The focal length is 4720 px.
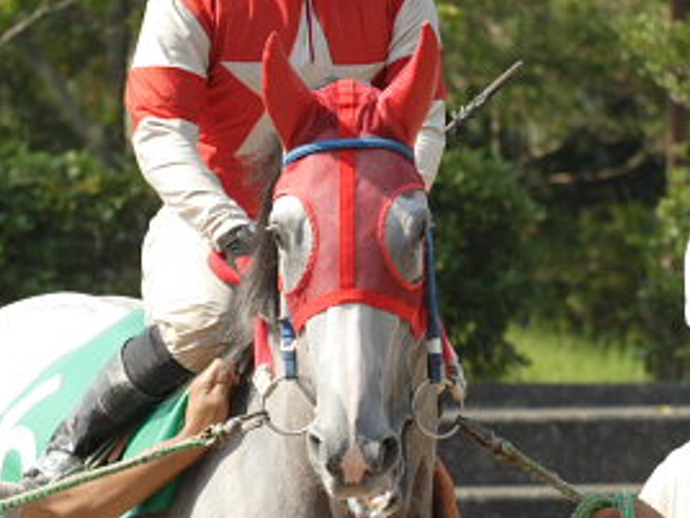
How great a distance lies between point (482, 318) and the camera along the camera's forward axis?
28.2m

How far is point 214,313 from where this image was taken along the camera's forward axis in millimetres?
8811

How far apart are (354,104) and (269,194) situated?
1.55ft

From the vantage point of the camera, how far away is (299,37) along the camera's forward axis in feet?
29.7

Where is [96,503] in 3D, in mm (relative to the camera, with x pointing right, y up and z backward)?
(-442, -435, -8389)

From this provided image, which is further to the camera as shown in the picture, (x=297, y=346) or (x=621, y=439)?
(x=621, y=439)

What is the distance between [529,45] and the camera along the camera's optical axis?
38.5 meters

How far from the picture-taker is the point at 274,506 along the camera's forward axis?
26.7 ft

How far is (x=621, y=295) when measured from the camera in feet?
132

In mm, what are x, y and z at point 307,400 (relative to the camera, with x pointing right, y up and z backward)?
(-61, -231, -7700)

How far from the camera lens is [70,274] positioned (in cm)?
2719

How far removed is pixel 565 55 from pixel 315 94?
3117 centimetres

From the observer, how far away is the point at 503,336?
2862 cm

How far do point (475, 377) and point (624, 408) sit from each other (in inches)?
135

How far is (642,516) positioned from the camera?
23.9ft

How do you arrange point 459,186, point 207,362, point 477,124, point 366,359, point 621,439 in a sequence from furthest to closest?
1. point 477,124
2. point 459,186
3. point 621,439
4. point 207,362
5. point 366,359

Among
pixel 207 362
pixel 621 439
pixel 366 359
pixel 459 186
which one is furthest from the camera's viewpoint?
pixel 459 186

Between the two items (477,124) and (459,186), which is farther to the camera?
(477,124)

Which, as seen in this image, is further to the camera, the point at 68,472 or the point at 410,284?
the point at 68,472

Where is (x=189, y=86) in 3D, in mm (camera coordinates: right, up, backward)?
(-296, 327, -8949)

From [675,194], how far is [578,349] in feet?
17.1

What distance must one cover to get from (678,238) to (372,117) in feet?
70.4

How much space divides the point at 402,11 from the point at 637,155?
39854 mm
